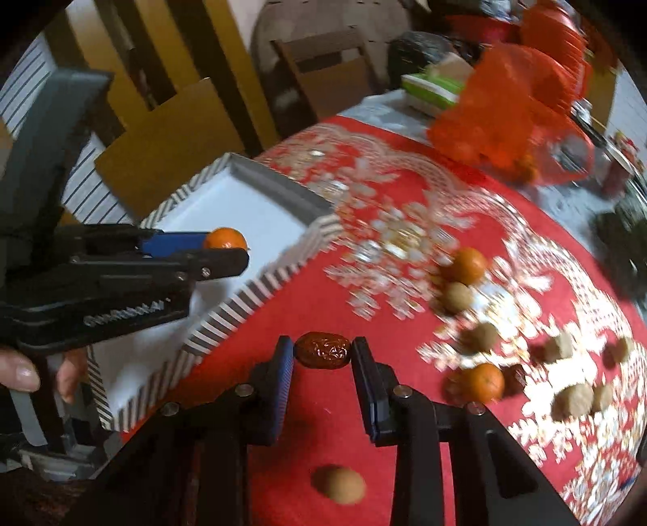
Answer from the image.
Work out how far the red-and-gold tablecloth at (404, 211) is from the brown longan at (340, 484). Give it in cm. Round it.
25 centimeters
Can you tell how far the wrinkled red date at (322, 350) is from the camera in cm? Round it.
12 centimeters
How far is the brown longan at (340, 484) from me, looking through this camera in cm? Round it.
12 centimeters
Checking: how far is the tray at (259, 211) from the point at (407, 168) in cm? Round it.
19 centimeters
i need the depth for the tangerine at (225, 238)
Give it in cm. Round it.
15 centimeters
